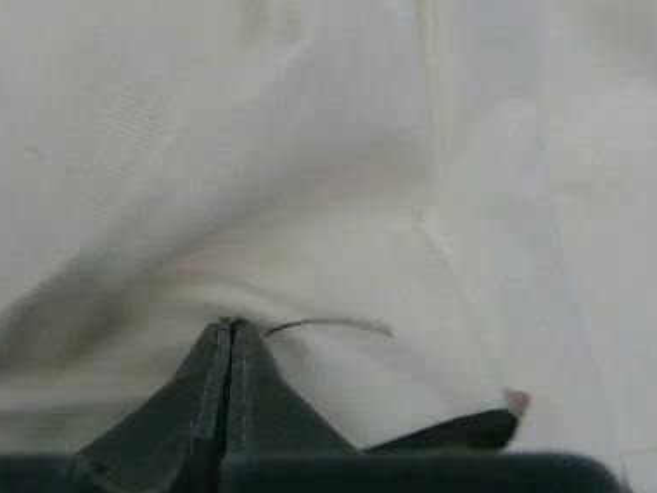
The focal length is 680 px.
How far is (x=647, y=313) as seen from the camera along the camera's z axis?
0.206m

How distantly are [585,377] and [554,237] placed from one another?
0.041m

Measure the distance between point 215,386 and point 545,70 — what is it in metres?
0.156

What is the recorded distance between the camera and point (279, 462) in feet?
0.109

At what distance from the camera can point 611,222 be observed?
0.212 meters

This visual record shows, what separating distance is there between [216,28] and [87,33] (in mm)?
35

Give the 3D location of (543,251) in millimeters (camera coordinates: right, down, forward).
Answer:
(61, 2, 201)

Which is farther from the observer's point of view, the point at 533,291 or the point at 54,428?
the point at 533,291

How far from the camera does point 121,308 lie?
16.8cm

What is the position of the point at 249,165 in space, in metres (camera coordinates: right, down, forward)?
(-0.020, -0.020, 0.170)

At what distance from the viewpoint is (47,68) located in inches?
6.86

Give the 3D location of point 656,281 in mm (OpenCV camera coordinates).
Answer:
(97, 10, 210)

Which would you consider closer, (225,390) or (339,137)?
(225,390)

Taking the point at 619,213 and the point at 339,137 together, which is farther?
the point at 619,213

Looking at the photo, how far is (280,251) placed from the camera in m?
0.178

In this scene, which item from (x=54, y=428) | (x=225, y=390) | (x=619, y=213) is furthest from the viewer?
(x=619, y=213)

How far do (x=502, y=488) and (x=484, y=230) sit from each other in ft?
0.548

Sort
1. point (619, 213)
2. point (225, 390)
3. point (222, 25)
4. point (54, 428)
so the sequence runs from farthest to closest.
1. point (619, 213)
2. point (222, 25)
3. point (54, 428)
4. point (225, 390)

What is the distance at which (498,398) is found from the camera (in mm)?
182

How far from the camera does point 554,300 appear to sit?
0.199 metres

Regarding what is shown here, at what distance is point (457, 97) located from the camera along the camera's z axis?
19.8 centimetres

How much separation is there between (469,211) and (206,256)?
0.247 ft

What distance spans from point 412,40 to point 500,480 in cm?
17.7
